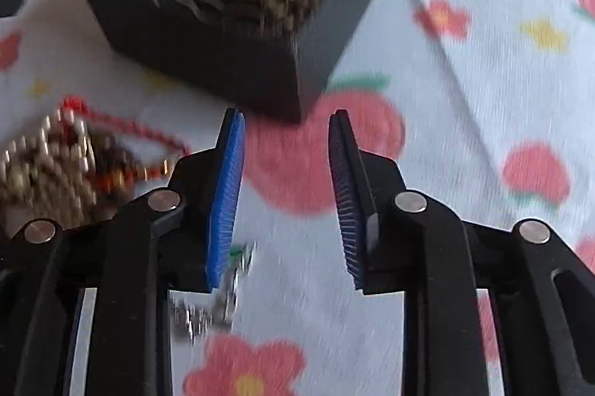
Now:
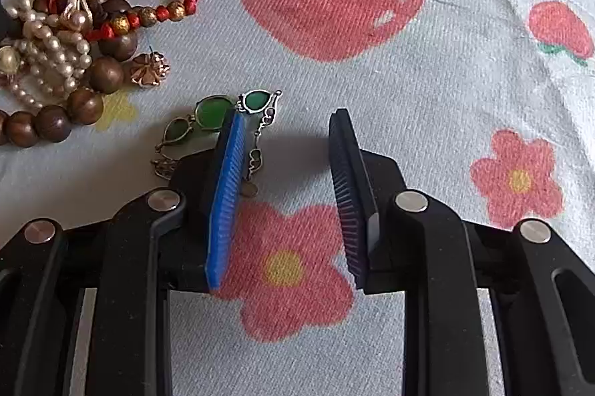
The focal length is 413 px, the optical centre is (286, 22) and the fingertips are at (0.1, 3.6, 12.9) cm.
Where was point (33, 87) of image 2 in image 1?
[44, 210]
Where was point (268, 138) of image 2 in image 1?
[244, 286]
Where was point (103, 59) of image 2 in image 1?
[107, 203]
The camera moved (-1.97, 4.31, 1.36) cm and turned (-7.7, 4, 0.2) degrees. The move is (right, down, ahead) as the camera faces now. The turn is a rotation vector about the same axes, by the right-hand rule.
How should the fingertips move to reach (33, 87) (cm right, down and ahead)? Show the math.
Match in image 1: (44, 210)
Lens distortion: too large to triangulate
Depth ≈ 14.1 cm
Right of the camera ≈ -10.1 cm
Down from the camera ≈ 2.6 cm
From the fingertips = (right, down, depth) - fingertips = (-10.1, 2.6, 14.1) - (0.1, 3.6, 12.9) = (-10.2, -1.0, 1.2) cm
Between the fingers? no
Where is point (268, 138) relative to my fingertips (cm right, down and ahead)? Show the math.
Match in image 1: (244, 286)
Lens distortion: too large to triangulate
Depth ≈ 13.0 cm
Right of the camera ≈ -0.6 cm
Down from the camera ≈ 3.8 cm
From the fingertips = (right, down, depth) - fingertips = (-0.6, 3.8, 13.0) - (0.1, 3.6, 12.9) = (-0.7, 0.2, 0.1) cm
Between the fingers? yes
